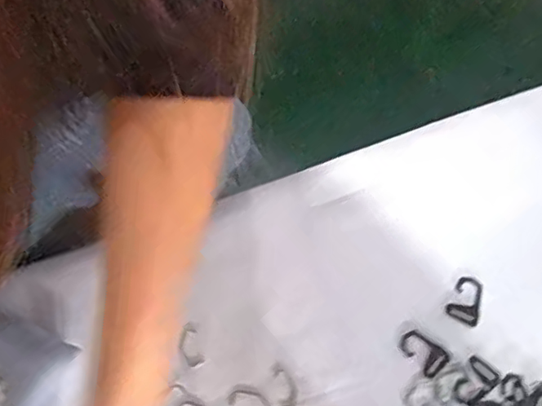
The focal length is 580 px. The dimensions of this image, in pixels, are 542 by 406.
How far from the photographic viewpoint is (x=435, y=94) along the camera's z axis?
1346 mm

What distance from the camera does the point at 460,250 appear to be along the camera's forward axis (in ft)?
1.779

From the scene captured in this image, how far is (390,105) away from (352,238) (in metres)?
0.901

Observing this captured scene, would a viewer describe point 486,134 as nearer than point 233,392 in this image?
No

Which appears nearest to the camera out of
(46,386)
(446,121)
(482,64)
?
(46,386)

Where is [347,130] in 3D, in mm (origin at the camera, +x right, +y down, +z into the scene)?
(187, -177, 1412)

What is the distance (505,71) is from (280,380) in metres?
1.071

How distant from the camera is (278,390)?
49.9 centimetres

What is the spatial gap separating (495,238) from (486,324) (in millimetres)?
91

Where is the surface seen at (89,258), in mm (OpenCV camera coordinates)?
(-163, 49, 523)

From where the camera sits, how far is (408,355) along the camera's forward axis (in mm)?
506

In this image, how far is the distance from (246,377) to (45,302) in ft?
0.618

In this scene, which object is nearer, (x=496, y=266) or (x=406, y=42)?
(x=496, y=266)

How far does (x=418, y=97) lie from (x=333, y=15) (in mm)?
290

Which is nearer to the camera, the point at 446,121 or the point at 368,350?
the point at 368,350

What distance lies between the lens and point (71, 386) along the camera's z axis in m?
0.491

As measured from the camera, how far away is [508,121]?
2.032 ft

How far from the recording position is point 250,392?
498mm

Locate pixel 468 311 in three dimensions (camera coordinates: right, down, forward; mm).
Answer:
(179, 99, 519)

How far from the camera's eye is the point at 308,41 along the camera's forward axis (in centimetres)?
141.0

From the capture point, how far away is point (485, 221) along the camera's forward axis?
0.569 metres

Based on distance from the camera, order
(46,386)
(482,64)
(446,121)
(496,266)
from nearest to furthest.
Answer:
(46,386)
(496,266)
(446,121)
(482,64)

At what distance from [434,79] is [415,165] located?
2.771ft
